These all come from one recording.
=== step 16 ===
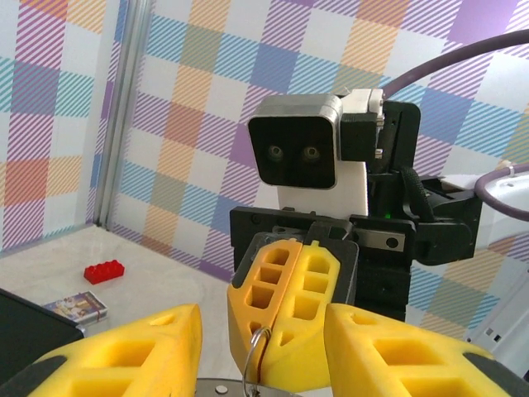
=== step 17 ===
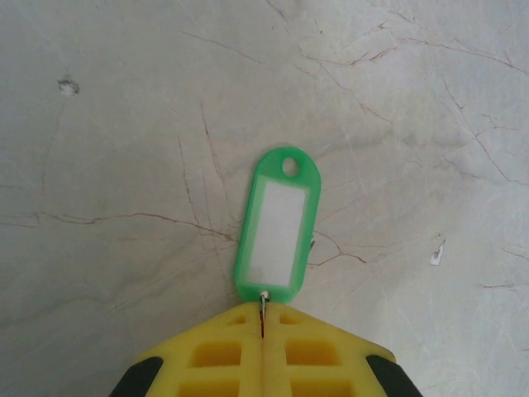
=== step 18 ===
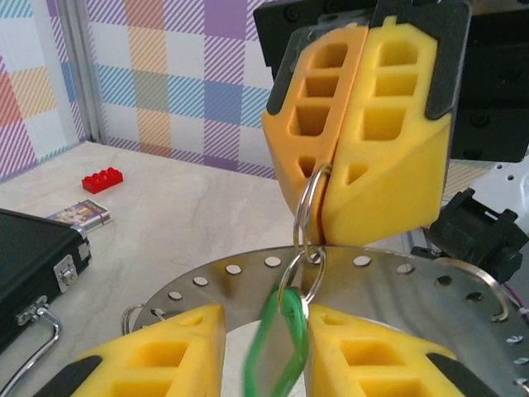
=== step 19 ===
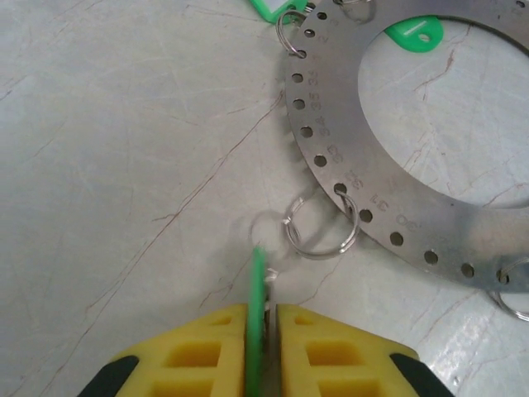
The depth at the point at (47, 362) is 9.1 centimetres.
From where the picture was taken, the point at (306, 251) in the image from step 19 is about 10.4 centimetres away.
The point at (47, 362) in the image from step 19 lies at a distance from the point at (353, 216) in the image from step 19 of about 10.1 centimetres.
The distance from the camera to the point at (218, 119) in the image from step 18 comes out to 74.0 centimetres.
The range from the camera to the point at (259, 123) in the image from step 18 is 71.9 centimetres.
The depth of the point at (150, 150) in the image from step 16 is 81.1 centimetres.
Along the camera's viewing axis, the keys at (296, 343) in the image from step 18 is 8.6 centimetres out.
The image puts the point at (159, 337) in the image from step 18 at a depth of 7.1 centimetres.
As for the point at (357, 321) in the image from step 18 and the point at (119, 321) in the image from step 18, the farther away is the point at (119, 321) in the image from step 18.
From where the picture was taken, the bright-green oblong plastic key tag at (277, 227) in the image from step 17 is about 9.8 centimetres away.
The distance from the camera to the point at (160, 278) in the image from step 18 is 42.5 centimetres.
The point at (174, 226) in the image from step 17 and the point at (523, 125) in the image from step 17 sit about 16.3 centimetres from each other.
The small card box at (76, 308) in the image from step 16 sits 49.4 centimetres from the camera.
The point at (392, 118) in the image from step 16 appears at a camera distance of 21.9 centimetres.
